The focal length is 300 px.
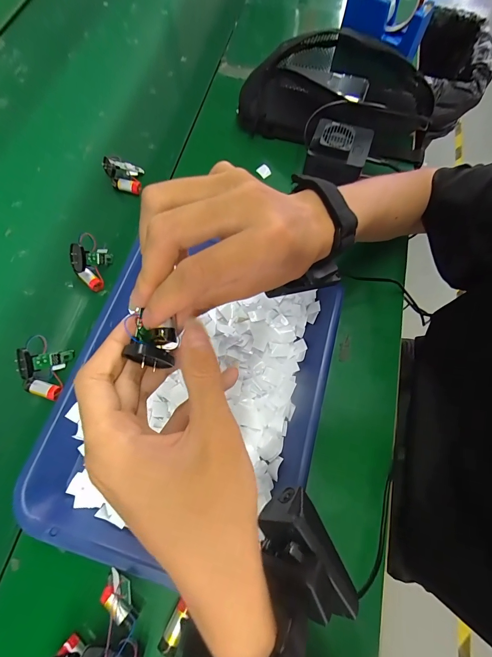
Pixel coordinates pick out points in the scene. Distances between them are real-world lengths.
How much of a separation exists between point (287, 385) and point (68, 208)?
0.383 metres

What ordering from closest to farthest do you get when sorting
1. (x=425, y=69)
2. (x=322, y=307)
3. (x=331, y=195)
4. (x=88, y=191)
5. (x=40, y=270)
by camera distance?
(x=331, y=195) → (x=322, y=307) → (x=40, y=270) → (x=88, y=191) → (x=425, y=69)

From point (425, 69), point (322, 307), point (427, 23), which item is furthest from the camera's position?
point (425, 69)

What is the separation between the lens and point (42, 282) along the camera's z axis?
37.8 cm

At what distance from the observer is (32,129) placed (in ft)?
1.510

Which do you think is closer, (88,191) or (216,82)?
(88,191)

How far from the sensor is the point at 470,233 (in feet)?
0.894

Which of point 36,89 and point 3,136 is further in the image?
point 36,89

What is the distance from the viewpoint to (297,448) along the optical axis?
0.945 ft

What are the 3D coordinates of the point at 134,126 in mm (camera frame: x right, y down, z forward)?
(-178, -320, 472)

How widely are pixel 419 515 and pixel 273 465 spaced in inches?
5.65

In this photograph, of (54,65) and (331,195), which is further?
(54,65)

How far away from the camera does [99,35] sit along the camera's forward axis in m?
0.536

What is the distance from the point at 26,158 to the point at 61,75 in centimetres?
19.2

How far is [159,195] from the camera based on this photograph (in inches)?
5.70

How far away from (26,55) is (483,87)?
1120mm

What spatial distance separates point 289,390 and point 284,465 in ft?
0.242

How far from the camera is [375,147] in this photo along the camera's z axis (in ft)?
1.545

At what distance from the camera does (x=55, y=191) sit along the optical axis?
16.67 inches

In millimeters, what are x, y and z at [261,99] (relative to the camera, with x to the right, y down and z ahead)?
(23, -337, 438)

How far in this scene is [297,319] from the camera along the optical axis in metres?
0.350

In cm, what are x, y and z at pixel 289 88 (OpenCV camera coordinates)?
(6.4, -34.8, 43.1)

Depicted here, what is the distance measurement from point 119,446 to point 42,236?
39.0cm
